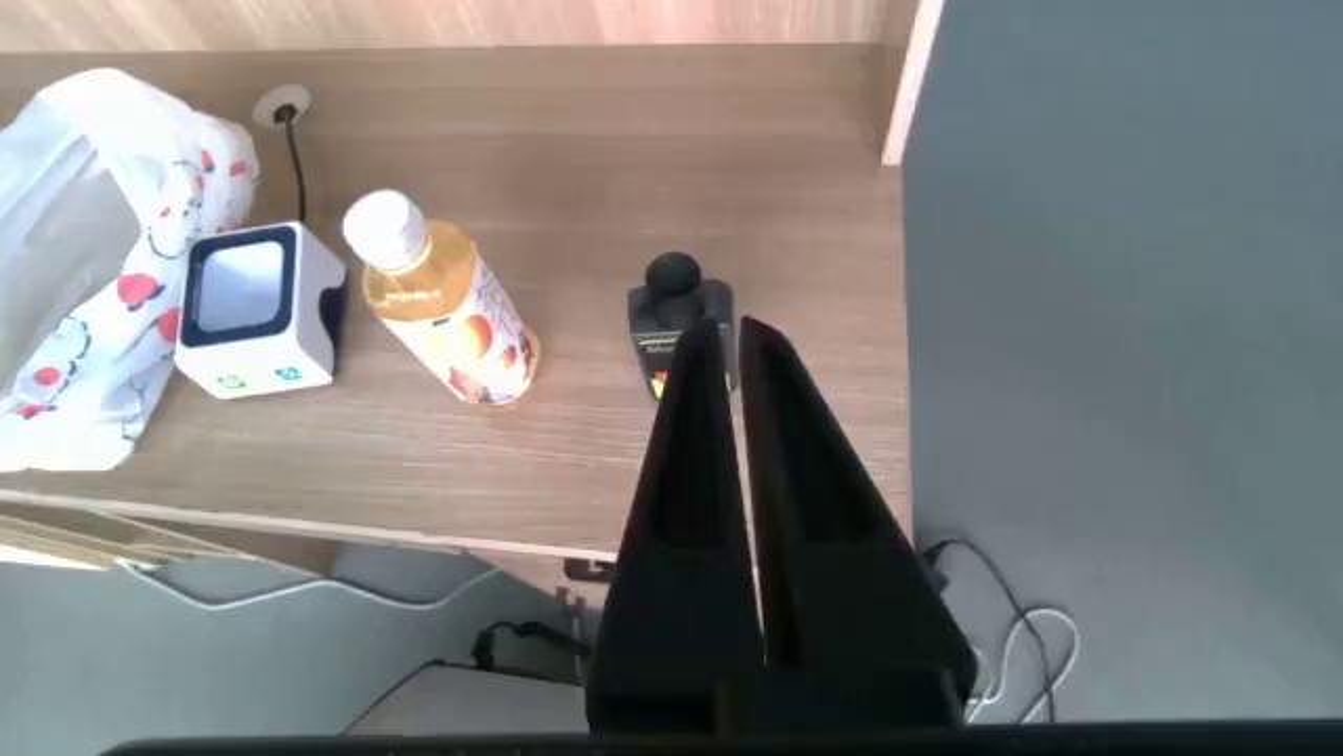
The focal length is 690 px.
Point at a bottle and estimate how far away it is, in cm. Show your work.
Pixel: (435, 295)
Edges: (398, 338), (480, 256)
Span in the image = √((480 - 398)² + (338 - 256)²) = 116 px
Physical span ≈ 7.0 cm
Distance from the camera = focal length × physical span / span in the image = 690 × 7.0 / 116 = 41.6 cm
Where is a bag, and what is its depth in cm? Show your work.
Pixel: (129, 175)
Edges: (130, 78), (130, 452)
Span in the image = 452 - 78 = 374 px
Physical span ≈ 30.5 cm
Distance from the camera = focal length × physical span / span in the image = 690 × 30.5 / 374 = 56.3 cm
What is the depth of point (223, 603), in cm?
113.5
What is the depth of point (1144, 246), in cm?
135.9
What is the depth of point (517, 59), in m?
0.684
